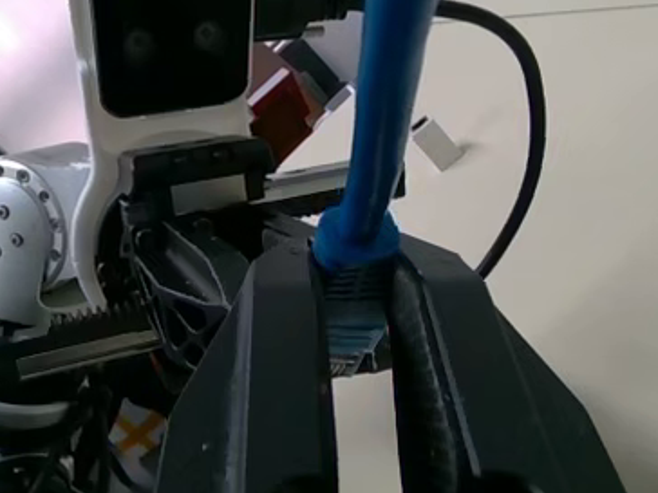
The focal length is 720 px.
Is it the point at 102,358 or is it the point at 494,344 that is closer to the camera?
the point at 494,344

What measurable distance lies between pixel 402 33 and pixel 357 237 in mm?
31

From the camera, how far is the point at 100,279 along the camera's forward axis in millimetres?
211

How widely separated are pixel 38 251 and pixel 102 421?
11.9 cm

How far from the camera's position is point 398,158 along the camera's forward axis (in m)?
0.077

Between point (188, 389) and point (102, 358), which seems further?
point (102, 358)

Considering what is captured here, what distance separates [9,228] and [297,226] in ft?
0.506

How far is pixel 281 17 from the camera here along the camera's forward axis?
198 mm

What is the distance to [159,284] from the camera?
16.4 cm

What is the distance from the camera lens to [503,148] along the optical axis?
438mm

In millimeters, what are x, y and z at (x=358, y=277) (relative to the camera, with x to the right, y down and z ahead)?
(3, 4, 90)

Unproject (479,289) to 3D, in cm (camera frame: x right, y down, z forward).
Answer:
(1.6, 0.5, 7.9)

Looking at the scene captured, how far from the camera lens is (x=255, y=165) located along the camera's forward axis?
19.0cm

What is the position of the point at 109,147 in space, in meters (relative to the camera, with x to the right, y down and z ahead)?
(-0.059, -0.026, 0.184)

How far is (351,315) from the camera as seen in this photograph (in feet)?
0.314

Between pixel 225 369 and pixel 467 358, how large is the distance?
0.023 metres

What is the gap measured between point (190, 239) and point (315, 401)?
0.348 ft

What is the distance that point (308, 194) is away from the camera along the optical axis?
0.670 feet

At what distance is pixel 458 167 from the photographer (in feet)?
1.528

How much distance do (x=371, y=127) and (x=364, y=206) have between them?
13 mm
